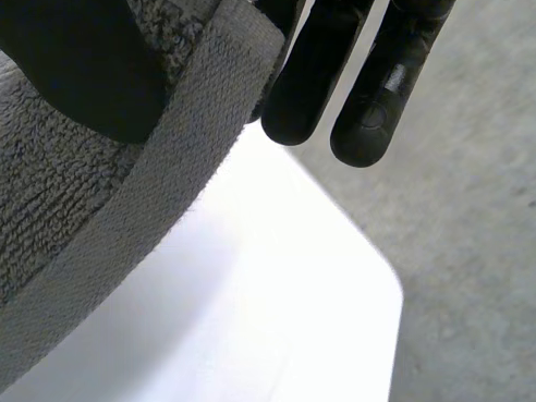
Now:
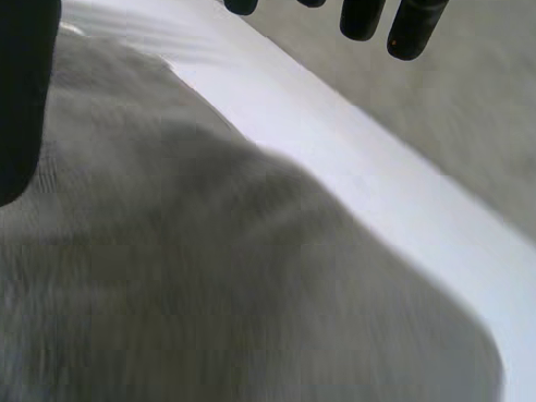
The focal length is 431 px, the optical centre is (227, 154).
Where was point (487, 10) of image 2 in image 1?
out of view
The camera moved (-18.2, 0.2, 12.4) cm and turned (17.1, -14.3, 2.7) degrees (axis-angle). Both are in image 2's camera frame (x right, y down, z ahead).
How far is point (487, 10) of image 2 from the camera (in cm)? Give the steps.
Same point in image 1: out of view, so can't triangulate
Estimated depth ≈ 53.8 cm
